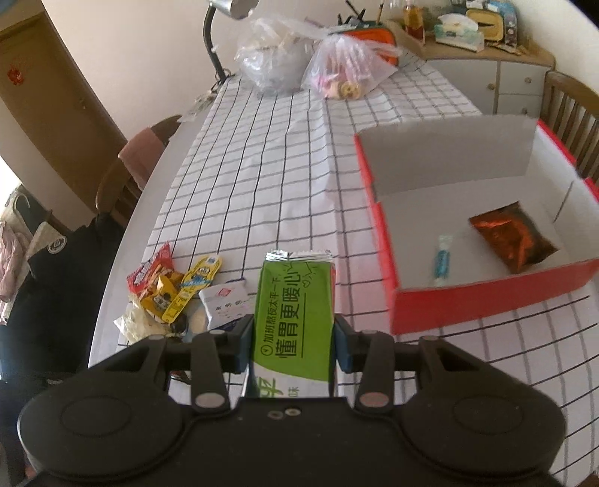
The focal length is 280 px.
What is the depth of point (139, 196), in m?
0.85
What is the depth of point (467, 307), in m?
0.21
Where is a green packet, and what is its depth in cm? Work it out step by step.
Pixel: (294, 311)
Edges: (254, 322), (332, 326)
Size in pixels = √((332 - 254)² + (326 - 322)²) = 78 px
Physical size ≈ 3.6 cm
Depth = focal length × physical size / size in pixels = 280 × 3.6 / 78 = 12.9 cm
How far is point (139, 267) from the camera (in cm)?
41.8
